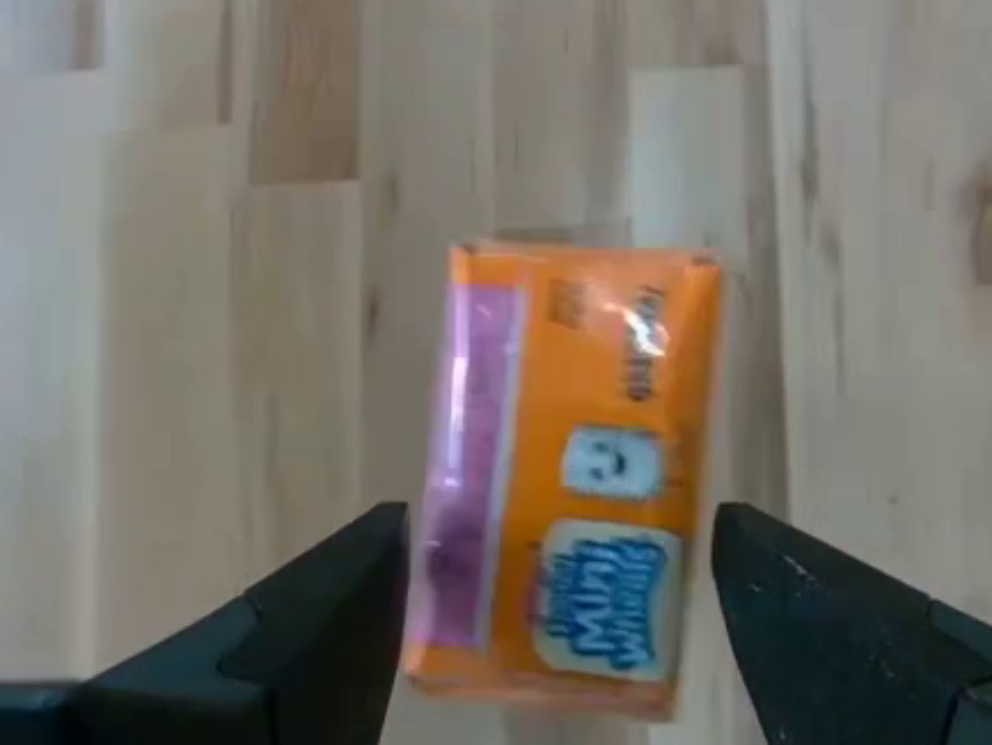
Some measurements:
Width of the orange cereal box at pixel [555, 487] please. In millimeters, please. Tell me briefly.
40 millimeters
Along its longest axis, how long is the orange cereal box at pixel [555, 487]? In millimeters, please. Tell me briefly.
Approximately 69 millimeters.
